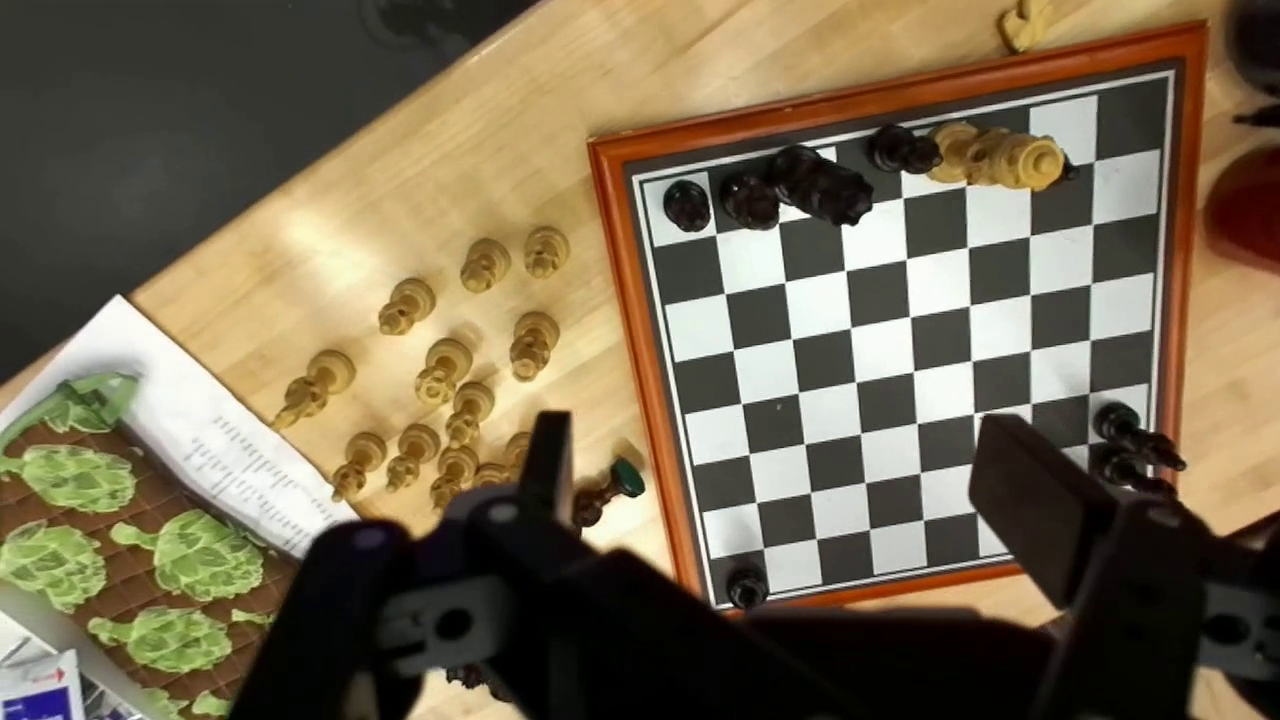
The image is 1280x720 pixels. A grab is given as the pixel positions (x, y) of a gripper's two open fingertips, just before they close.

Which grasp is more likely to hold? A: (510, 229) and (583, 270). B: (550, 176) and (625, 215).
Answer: A

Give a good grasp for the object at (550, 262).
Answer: [[542, 224], [545, 282]]

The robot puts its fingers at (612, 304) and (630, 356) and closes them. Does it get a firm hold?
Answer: No

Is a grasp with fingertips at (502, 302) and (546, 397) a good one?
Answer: Yes

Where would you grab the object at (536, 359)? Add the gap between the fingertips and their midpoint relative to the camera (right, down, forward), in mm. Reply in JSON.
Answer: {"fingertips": [[495, 369], [566, 324]], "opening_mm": 53, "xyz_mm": [-68, -8, 453]}

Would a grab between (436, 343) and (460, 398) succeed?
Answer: Yes

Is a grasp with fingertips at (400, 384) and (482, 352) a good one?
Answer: Yes

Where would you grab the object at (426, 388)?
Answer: [[425, 345], [460, 400]]

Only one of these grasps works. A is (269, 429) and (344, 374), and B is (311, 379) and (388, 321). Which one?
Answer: A

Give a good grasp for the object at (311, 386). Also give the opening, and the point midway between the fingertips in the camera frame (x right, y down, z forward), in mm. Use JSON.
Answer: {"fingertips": [[280, 381], [324, 418]], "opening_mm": 33, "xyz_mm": [-207, 24, 450]}

